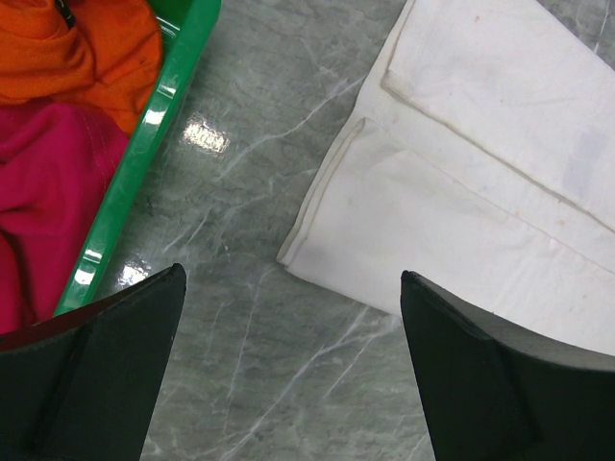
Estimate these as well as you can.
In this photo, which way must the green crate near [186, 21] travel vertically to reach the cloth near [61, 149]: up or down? Down
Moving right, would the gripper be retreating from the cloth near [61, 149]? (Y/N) Y
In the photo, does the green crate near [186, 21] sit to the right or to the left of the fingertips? Left
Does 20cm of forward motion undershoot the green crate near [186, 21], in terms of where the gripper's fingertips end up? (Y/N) N
